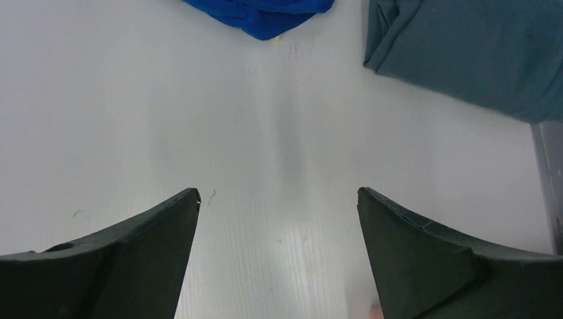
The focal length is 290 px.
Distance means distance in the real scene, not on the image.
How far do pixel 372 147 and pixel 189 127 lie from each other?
19.7cm

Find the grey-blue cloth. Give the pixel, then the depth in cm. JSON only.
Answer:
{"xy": [465, 46], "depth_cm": 27.4}

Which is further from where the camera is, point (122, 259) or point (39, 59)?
point (39, 59)

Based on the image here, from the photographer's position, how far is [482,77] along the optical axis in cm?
28.0

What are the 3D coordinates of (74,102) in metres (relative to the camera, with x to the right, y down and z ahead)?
(-0.213, -0.061, 0.295)

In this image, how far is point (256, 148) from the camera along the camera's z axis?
303mm

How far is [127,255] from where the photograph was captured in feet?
0.264

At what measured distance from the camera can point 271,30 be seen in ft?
0.995

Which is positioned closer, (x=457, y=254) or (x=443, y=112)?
(x=457, y=254)

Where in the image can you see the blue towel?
[264,12]

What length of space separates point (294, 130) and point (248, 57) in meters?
0.094

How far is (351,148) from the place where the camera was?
1.014 ft

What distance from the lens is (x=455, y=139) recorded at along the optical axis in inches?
12.50

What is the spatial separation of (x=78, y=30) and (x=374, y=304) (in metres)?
0.424

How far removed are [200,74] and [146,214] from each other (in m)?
0.233

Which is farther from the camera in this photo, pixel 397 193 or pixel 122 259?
pixel 397 193

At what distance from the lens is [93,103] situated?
0.296 meters

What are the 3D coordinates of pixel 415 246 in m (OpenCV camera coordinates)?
(0.041, 0.026, 0.086)

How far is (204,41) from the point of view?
1.013 ft
